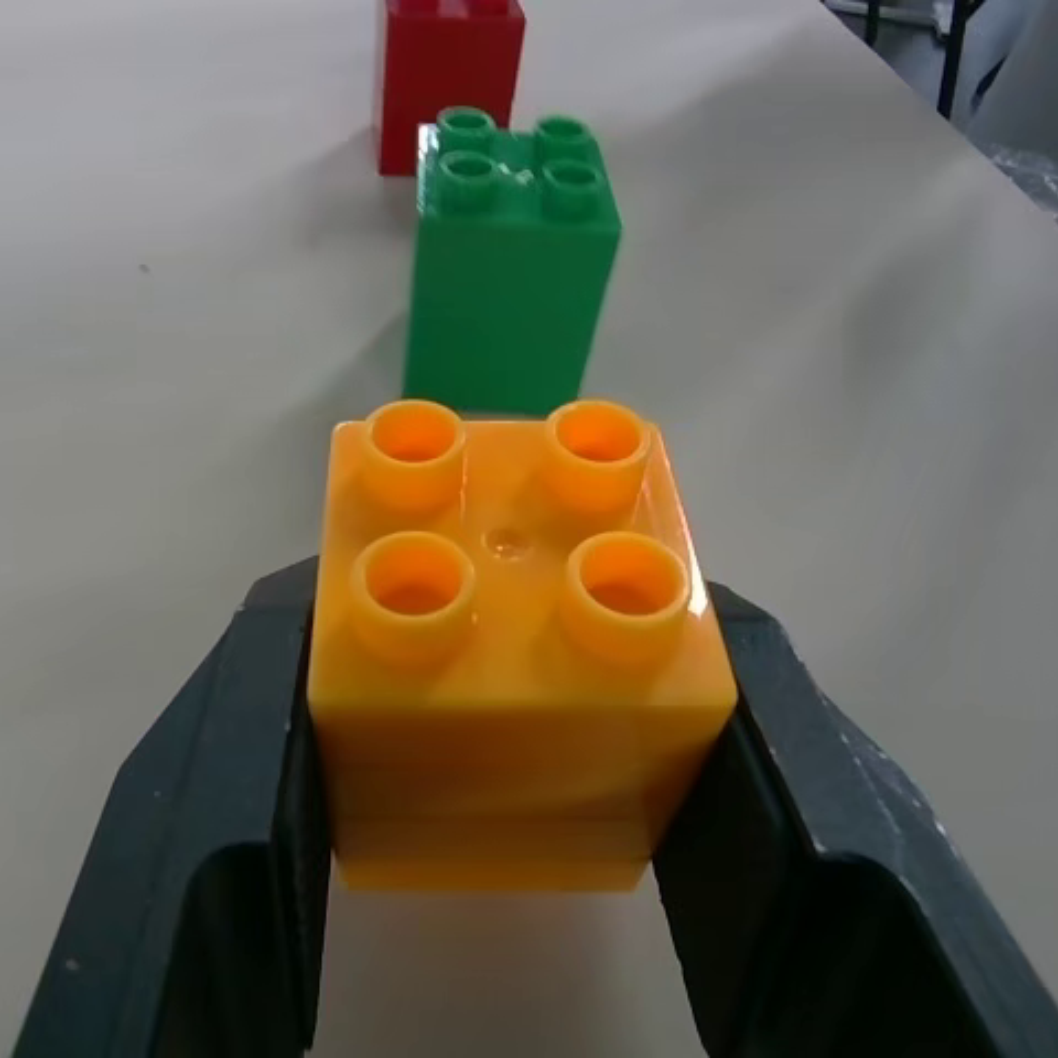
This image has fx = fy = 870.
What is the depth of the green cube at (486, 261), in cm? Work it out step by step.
True span ≈ 3.1 cm
Opposite edges: (414, 257), (612, 270)
Apparent span = sqrt((612 - 414)^2 + (270 - 257)^2) = 198 px
Distance = focal length * true span / apparent span = 870 * 3.1 / 198 = 13.6 cm
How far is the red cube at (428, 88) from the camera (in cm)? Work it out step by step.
True span ≈ 3.1 cm
Opposite edges: (382, 88), (514, 88)
Apparent span = 514 - 382 = 132 px
Distance = focal length * true span / apparent span = 870 * 3.1 / 132 = 20.4 cm
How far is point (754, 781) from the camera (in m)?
0.063
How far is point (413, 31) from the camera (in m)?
0.193
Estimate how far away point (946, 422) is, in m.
0.158
